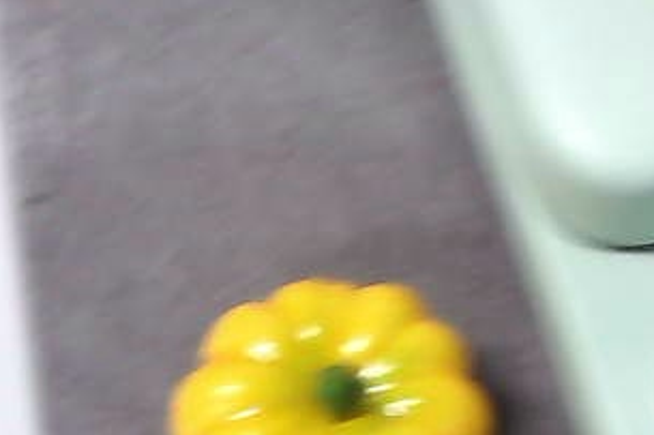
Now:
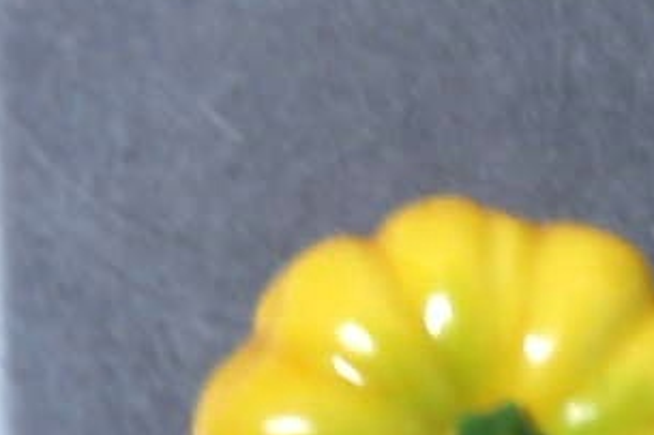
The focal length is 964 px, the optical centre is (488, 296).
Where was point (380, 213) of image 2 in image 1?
hidden
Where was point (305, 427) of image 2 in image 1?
[236, 386]
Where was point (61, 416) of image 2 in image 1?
out of view
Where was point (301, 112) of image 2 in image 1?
[218, 263]
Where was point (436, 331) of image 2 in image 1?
[303, 336]
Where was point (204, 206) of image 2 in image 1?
[162, 322]
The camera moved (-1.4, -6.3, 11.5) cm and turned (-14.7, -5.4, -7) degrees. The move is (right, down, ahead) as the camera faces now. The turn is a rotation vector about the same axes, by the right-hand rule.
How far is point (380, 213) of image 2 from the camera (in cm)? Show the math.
Same point in image 1: hidden, so can't triangulate
Estimated depth: about 18.6 cm
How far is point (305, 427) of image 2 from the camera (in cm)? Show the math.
Same point in image 1: (236, 386)
Lens distortion: small
Corrected for the turn = (236, 386) rotated by (14.7, 5.4, 7) degrees = (335, 112)
Shift in y = 112 - 427 = -315 px
Pixels from centre = 112 - 296 = -184 px
Depth = (focal length * move down - pixels from centre * move ahead) / shift = (964 * (-6.3) - (-184) * 11.5) / (-315) = (-6073.2 - (-2116)) / (-315) = -3957.2 / (-315) = 12.6 cm
